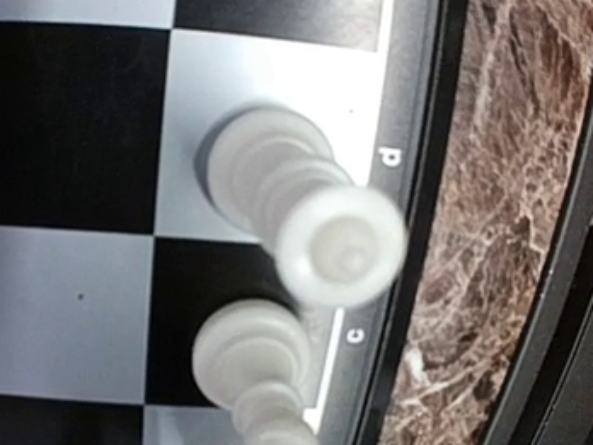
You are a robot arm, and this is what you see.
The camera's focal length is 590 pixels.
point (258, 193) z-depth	0.064 m.
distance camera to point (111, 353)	0.093 m.
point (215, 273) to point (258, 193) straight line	0.032 m.
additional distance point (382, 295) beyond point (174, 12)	0.021 m.
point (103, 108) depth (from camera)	0.081 m.
